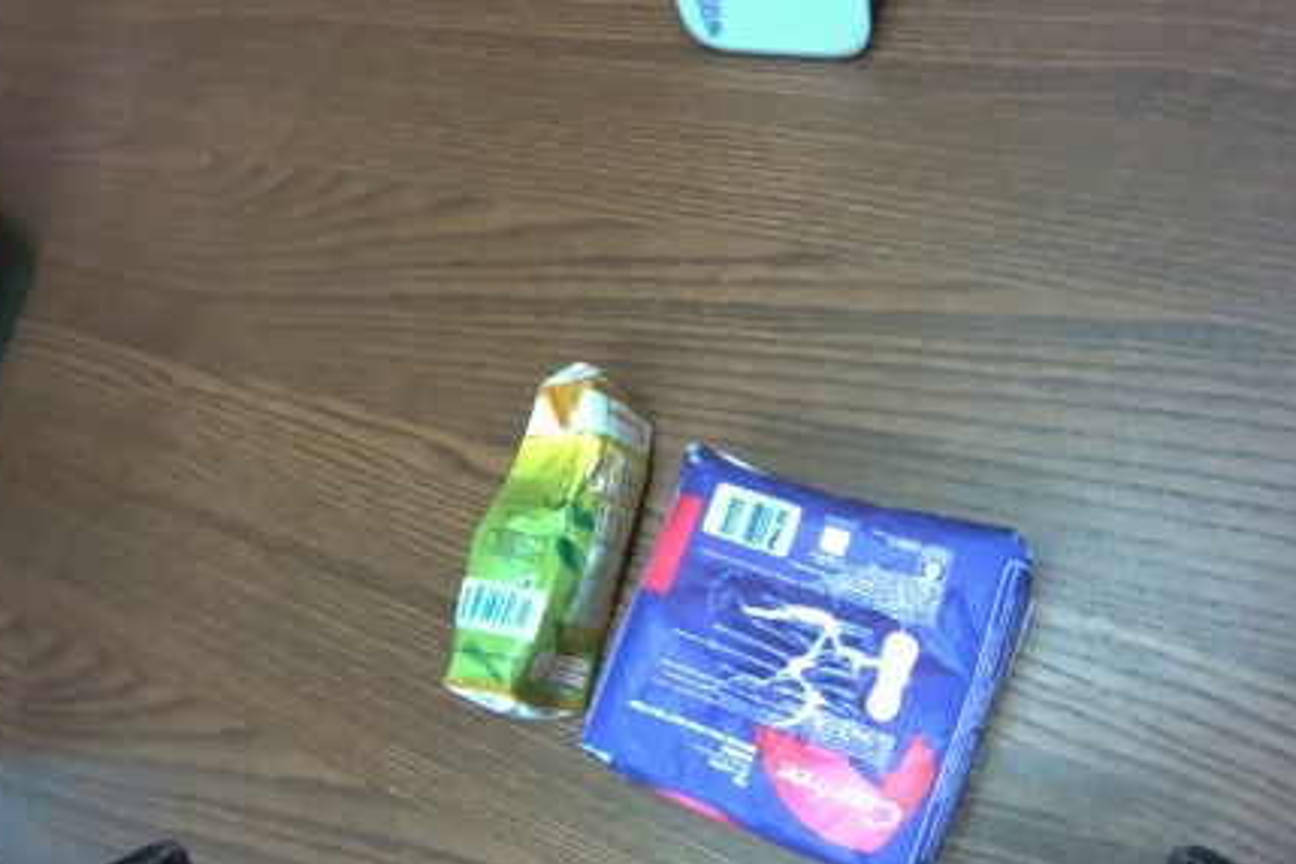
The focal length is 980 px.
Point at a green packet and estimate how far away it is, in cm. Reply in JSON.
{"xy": [554, 530], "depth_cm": 37.9}
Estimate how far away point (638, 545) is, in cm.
42.1
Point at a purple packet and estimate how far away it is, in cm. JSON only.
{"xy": [832, 608], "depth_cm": 32.8}
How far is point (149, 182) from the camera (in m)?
0.575
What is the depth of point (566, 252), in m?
0.466
